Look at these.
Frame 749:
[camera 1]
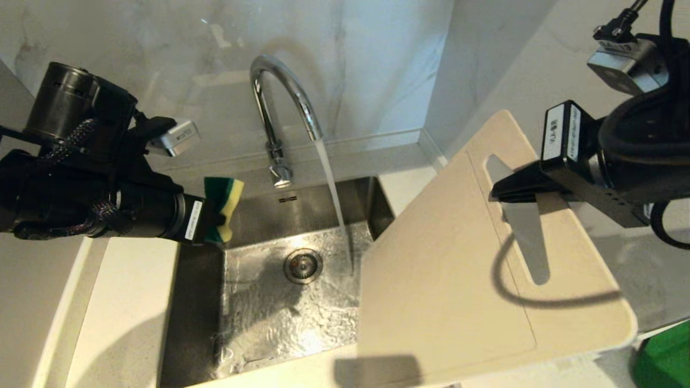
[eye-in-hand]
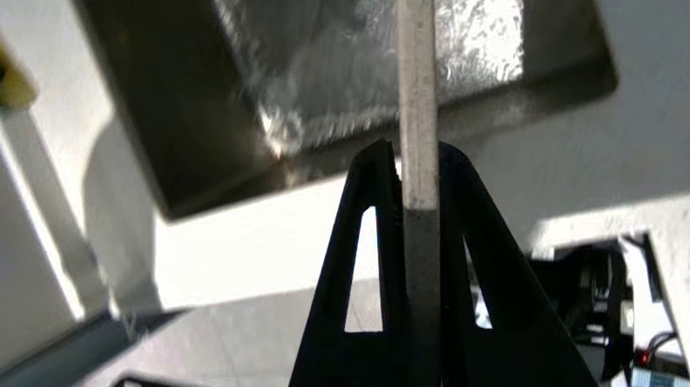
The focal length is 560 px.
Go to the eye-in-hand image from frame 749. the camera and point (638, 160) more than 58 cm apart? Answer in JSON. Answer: {"answer": false}
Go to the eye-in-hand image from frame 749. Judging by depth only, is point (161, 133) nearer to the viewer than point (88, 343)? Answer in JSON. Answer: {"answer": true}
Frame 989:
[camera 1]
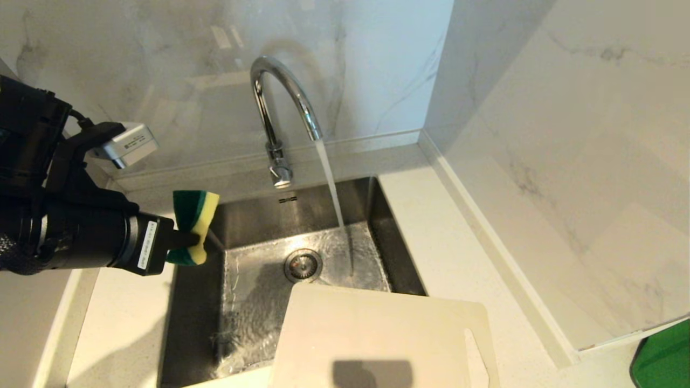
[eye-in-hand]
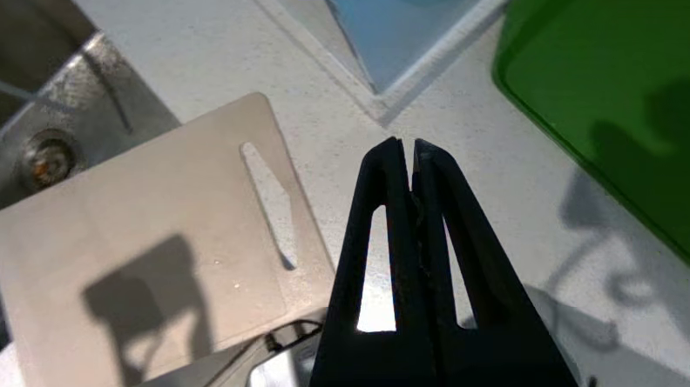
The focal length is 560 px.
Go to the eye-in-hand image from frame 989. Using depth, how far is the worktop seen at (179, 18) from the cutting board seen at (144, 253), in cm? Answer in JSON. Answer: {"answer_cm": 30.2}
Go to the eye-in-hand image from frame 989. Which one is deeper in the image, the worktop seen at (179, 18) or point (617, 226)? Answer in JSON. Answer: {"answer": "worktop seen at (179, 18)"}
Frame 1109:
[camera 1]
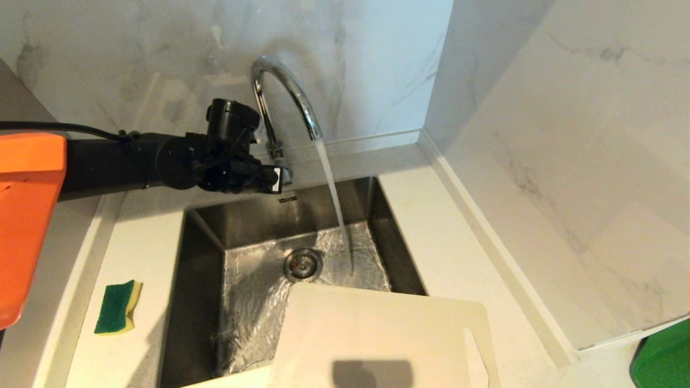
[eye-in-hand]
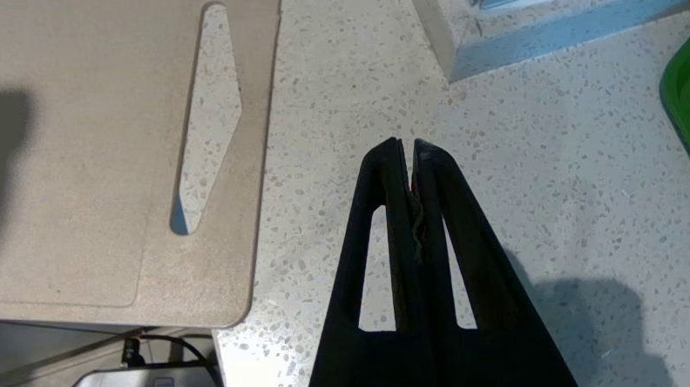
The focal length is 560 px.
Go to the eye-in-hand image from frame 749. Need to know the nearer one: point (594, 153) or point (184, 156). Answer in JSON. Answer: {"answer": "point (594, 153)"}
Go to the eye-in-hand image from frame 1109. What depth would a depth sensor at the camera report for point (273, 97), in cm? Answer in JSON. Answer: {"answer_cm": 34.9}
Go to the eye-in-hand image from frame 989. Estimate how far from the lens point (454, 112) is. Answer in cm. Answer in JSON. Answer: {"answer_cm": 60.6}
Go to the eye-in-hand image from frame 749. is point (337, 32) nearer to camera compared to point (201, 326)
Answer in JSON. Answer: {"answer": true}
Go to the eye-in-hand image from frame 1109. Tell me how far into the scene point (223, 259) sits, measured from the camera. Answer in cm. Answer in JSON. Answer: {"answer_cm": 31.8}
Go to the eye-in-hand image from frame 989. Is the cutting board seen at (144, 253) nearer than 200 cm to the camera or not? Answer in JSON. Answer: {"answer": true}
